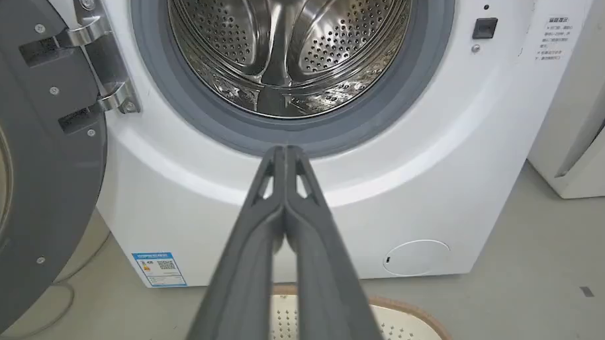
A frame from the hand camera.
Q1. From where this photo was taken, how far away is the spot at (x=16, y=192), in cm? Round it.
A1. 30 centimeters.

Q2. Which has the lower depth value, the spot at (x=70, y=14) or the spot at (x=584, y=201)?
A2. The spot at (x=70, y=14).

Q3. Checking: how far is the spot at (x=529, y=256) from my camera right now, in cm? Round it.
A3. 68 centimeters.

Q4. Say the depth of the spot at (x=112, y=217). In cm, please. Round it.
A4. 49 centimeters.

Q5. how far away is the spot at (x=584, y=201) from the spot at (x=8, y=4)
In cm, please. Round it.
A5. 107 centimeters.

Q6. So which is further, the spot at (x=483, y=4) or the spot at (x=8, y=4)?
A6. The spot at (x=483, y=4).

